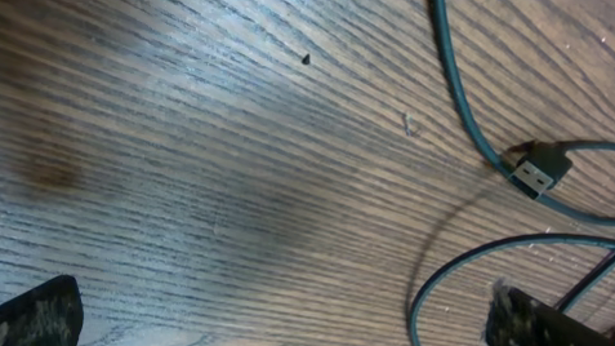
**What distance separates the plug from the camera? I need it in cm.**
roughly 16.4 cm

**Depth-wise, which is further back, point (219, 340) or point (70, 247)?**
point (219, 340)

**What's the range from the camera to point (245, 12)? I need it in cm.**
roughly 11.3 cm

